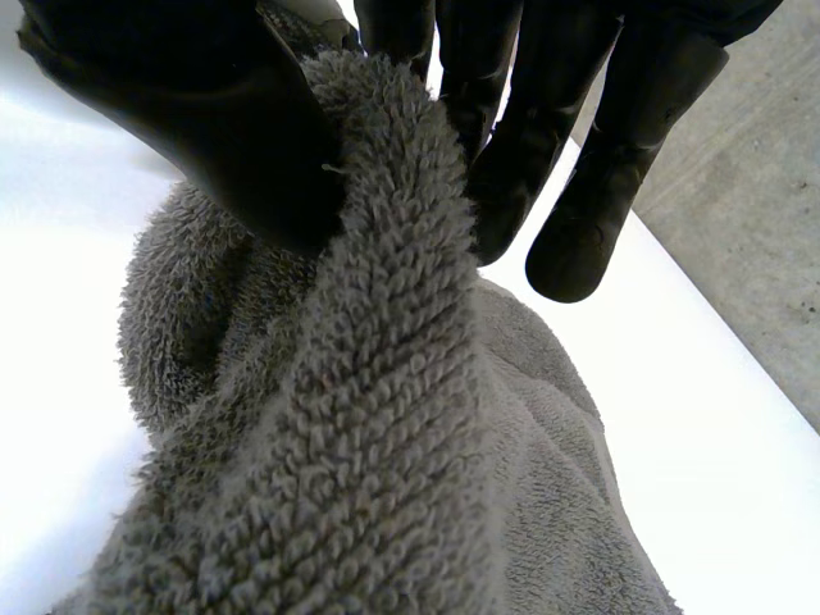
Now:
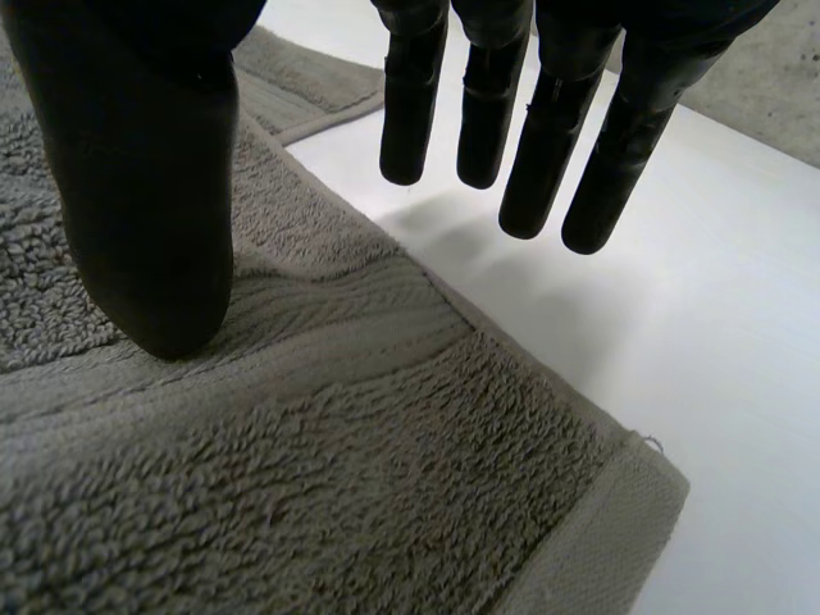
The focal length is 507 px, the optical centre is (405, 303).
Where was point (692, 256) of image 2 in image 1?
[634, 460]
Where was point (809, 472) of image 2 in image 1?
out of view
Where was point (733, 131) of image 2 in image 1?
[732, 333]
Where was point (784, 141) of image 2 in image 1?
[766, 358]
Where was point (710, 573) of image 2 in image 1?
out of view
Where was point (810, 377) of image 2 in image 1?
[663, 579]
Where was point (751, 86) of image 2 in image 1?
[758, 306]
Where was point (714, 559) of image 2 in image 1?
out of view
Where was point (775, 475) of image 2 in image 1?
out of view
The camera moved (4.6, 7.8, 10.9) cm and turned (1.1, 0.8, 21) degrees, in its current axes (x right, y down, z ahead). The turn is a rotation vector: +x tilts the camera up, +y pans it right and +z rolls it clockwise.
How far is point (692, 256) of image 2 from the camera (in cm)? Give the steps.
Match in image 1: (634, 460)
Lens distortion: small
With the camera's turn undone = (634, 460) rotated by (-1.1, -0.8, -21) degrees = (669, 378)
Disparity in y = 378 - 256 = 122 px
Pixels from centre = 378 - 303 = 75 px
Depth = (focal length × move down - pixels from centre × move ahead) / disparity = (507 × 7.8 - 75 × 10.9) / 122 = (3954.6 - 817.5) / 122 = 3137.1 / 122 = 25.7 cm
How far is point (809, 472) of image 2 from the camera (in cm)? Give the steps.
Match in image 1: out of view, so can't triangulate
Depth by eye ≈ 15.3 cm
